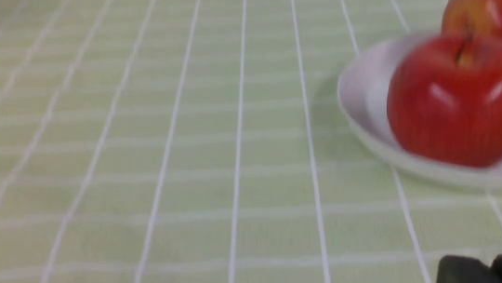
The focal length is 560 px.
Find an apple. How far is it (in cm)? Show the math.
Pixel: (465, 91)
Edges: (451, 163), (475, 33)
Apparent size = √((475 - 451)² + (163 - 33)²) = 132 px
Real size ≈ 7.2 cm
Distance = focal length × real size / apparent size = 560 × 7.2 / 132 = 30.5 cm
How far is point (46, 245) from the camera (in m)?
0.316
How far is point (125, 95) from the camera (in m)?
0.443
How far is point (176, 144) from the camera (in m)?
0.383
